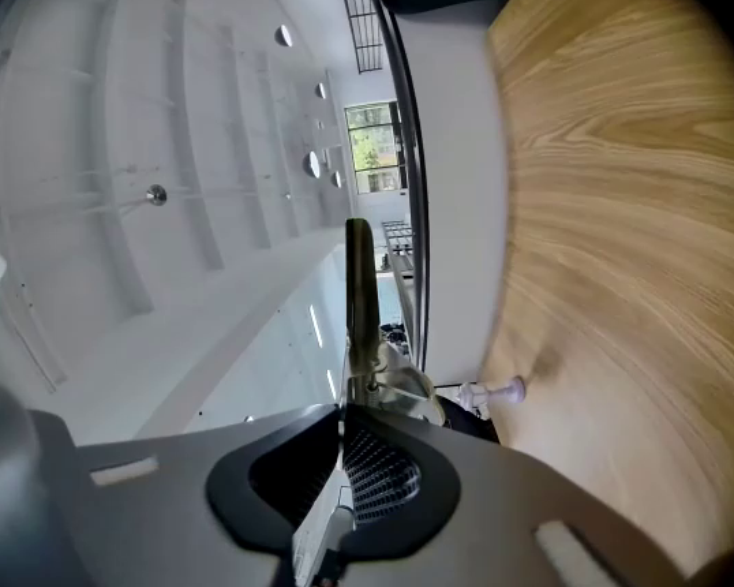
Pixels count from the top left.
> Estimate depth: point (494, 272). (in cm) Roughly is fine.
62 centimetres
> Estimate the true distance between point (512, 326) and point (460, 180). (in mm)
446 millimetres
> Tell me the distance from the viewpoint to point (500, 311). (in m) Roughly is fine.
0.64 metres
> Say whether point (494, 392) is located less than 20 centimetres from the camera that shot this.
no
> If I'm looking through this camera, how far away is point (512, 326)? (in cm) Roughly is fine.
56 centimetres
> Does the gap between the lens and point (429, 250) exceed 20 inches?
yes
